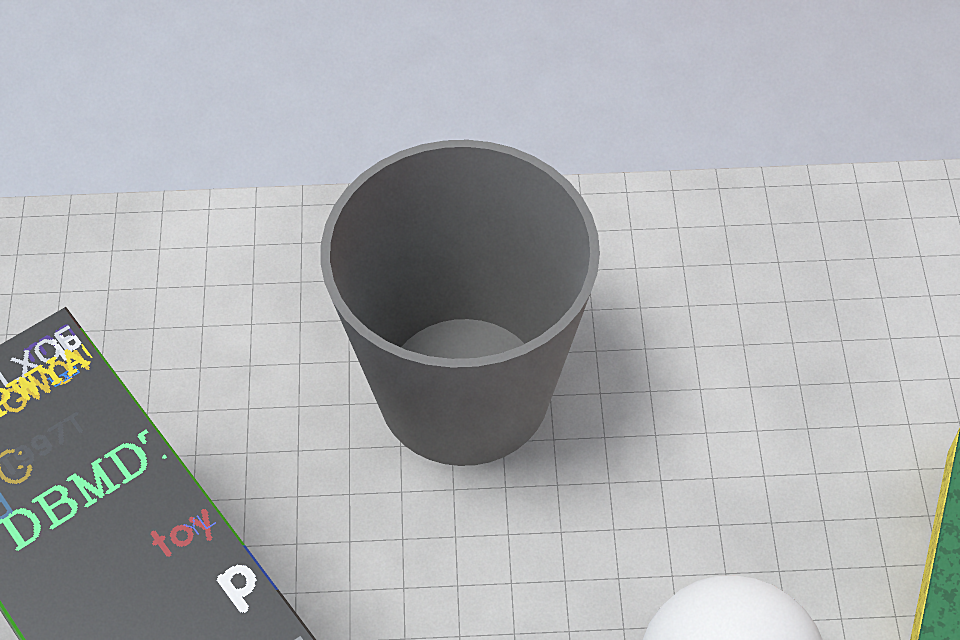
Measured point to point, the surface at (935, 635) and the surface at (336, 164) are 123.4 cm apart.
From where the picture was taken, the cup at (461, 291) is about 58.5 cm away.
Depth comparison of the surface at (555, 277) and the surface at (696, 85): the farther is the surface at (696, 85).
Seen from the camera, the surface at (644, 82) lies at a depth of 173.7 cm.
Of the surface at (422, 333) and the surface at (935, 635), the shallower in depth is the surface at (935, 635).
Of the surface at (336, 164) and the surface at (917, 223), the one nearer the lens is the surface at (917, 223).
